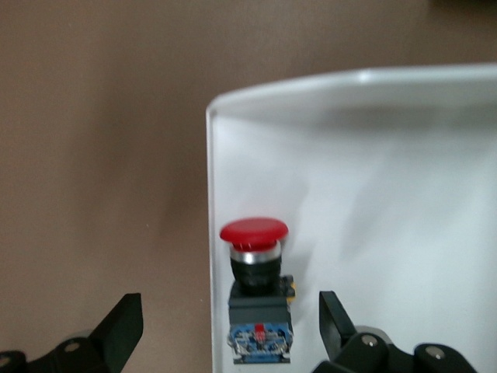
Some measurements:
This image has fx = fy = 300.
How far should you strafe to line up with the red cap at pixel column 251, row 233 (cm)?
Should be 1.2 centimeters right.

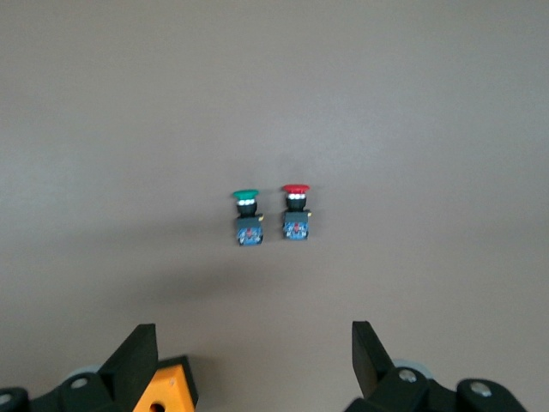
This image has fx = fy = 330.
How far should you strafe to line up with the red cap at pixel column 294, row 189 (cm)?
Should be 3.9 centimeters right.

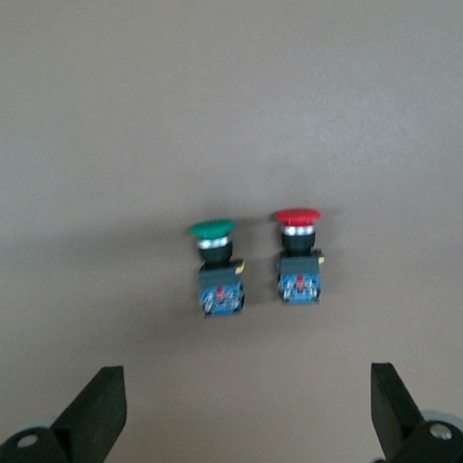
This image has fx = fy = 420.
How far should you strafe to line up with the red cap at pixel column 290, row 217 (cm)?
Should be 2.5 centimeters right.

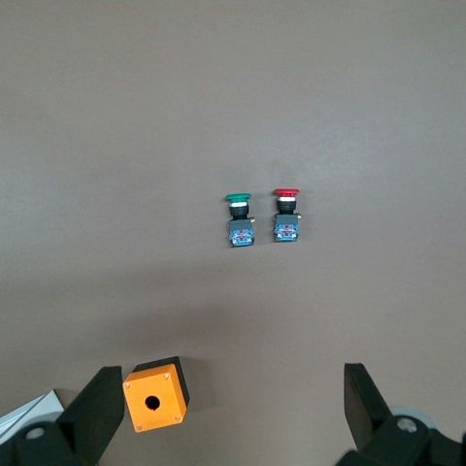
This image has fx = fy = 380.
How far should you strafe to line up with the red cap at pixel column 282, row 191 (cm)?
Should be 5.0 centimeters right.

